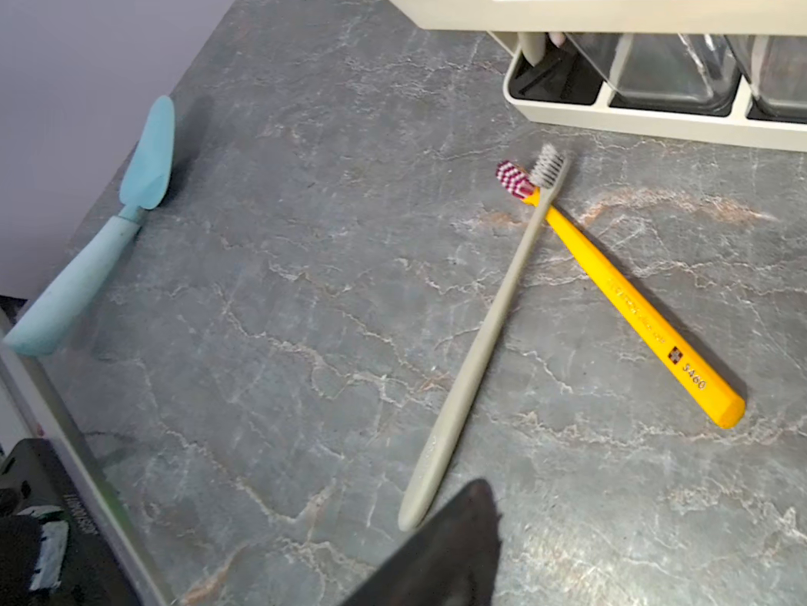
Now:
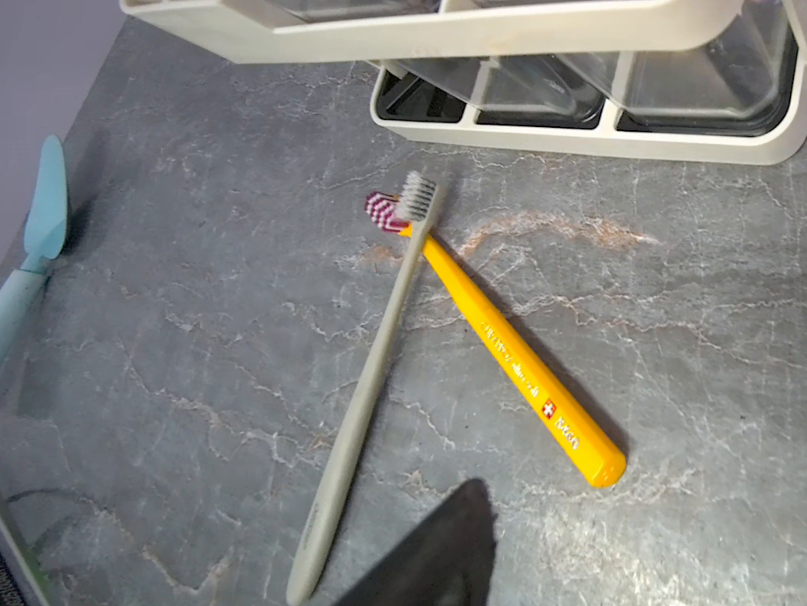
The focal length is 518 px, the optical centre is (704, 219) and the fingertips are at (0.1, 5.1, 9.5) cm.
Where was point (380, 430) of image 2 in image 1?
[495, 375]
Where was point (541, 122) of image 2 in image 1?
[672, 109]
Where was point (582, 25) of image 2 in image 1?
[792, 10]
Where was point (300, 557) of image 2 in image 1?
[413, 486]
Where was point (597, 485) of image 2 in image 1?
[719, 425]
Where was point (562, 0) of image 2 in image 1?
out of view
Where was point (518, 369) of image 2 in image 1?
[643, 321]
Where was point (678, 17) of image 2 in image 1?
out of view
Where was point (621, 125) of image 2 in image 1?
[752, 115]
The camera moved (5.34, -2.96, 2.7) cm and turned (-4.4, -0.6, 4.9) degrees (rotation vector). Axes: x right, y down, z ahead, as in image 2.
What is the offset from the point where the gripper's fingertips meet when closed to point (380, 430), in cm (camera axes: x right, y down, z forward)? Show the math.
In image 1: (495, 375)
Lens distortion: small
Without the rotation = (495, 375) rotated by (4.4, 0.6, -4.9) degrees = (518, 348)
Parallax in x = 518 − 380 = 138 px
Pixels from centre = 518 − 704 = -186 px
Depth = (focal length × move right − pixels from centre × move ahead) / parallax = (518 × 5.34 − (-186) × 2.7) / 138 = (2766.12 − (-502.2)) / 138 = 3268.32 / 138 = 23.7 cm
Right of the camera ≈ -14.9 cm
Down from the camera ≈ 9.0 cm
Offset = (right, down, depth) − fingertips = (-14.9, 9.0, 23.7) − (0.1, 5.1, 9.5) = (-15.0, 3.9, 14.2) cm
Is that point where the fingertips would close? no
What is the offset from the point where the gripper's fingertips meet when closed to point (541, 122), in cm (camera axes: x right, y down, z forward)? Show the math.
In image 1: (672, 109)
Lens distortion: small
Without the rotation = (672, 109) rotated by (4.4, 0.6, -4.9) degrees = (666, 70)
Parallax in x = 666 − 541 = 125 px
Pixels from centre = 666 − 704 = -38 px
Depth = (focal length × move right − pixels from centre × move ahead) / parallax = (518 × 5.34 − (-38) × 2.7) / 125 = (2766.12 − (-102.6)) / 125 = 2868.72 / 125 = 22.9 cm
Right of the camera ≈ -7.3 cm
Down from the camera ≈ -4.0 cm
Offset = (right, down, depth) − fingertips = (-7.3, -4.0, 22.9) − (0.1, 5.1, 9.5) = (-7.4, -9.1, 13.4) cm
Is that point where the fingertips would close? no
